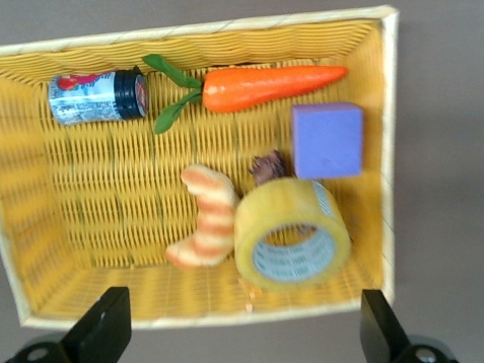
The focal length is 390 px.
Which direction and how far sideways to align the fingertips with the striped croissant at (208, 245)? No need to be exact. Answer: 2 in to the left
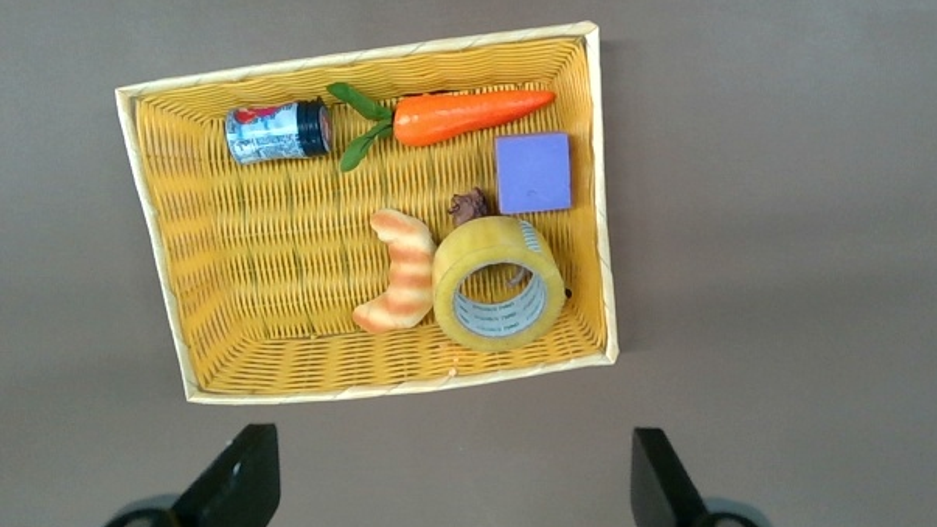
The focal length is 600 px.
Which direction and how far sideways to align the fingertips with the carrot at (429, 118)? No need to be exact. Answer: 2 in to the left
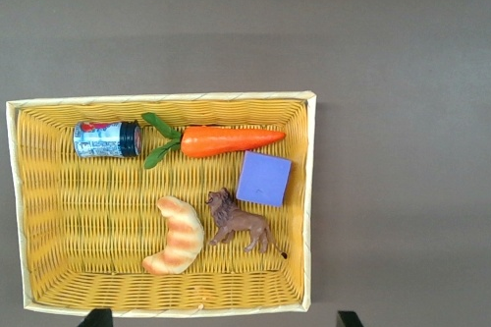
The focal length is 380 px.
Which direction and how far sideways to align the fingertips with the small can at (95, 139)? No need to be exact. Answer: 8 in to the left
